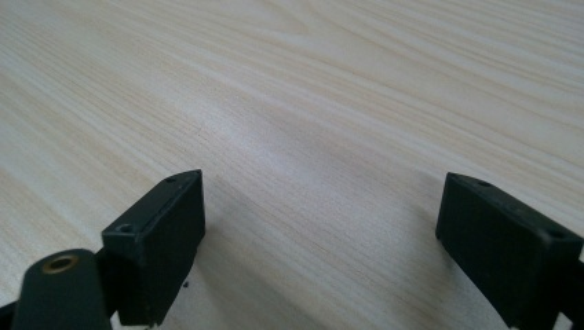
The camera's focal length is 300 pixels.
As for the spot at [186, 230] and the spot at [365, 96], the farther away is the spot at [365, 96].
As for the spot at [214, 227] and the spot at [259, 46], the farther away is the spot at [259, 46].
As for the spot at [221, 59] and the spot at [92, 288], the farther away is the spot at [221, 59].
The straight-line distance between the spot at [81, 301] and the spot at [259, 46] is 13 centimeters.
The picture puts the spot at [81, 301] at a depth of 4 centimeters.
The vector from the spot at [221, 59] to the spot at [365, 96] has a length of 7 centimeters.
